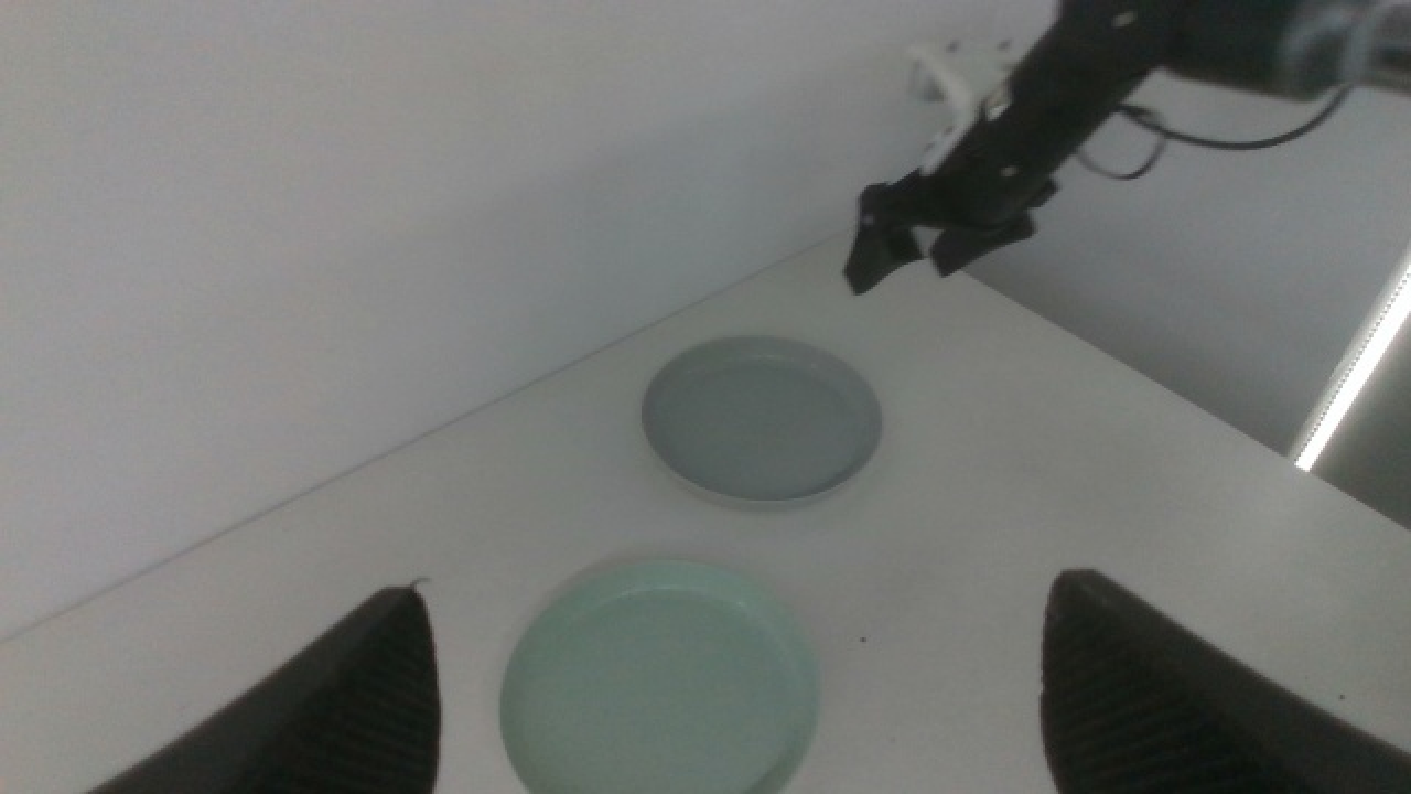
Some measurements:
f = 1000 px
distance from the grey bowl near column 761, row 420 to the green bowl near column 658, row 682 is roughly 23.7 cm
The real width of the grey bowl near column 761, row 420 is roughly 18.2 cm.
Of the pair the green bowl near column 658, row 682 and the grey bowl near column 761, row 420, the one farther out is the grey bowl.
